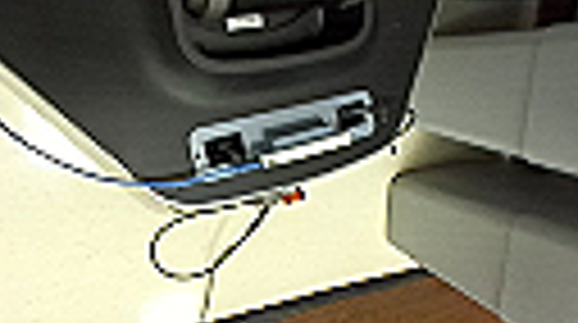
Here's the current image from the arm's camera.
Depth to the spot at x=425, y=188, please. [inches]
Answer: 37.2 inches
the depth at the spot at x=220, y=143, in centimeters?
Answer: 41.8 centimeters
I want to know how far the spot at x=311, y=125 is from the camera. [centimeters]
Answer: 46.4 centimeters
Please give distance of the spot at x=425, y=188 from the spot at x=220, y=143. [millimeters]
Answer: 657 millimeters
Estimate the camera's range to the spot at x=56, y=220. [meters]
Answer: 0.692 meters
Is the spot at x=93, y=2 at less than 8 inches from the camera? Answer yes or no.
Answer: No
